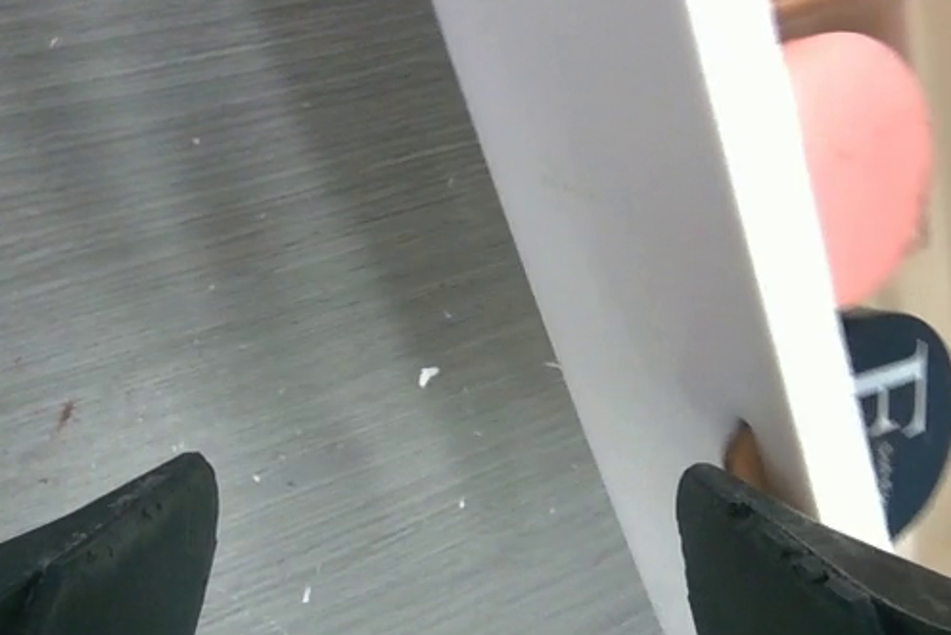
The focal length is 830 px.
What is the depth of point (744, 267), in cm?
11.6
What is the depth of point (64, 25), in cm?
27.5
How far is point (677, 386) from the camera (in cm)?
15.2
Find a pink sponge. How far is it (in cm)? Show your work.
Location: (863, 108)
Edge pixels: (845, 33), (895, 267)
Apparent size = √((895 − 845)² + (267 − 33)²) = 239 px
True size ≈ 4.9 cm
Depth = focal length × true size ÷ apparent size = 830 × 4.9 ÷ 239 = 17.0 cm
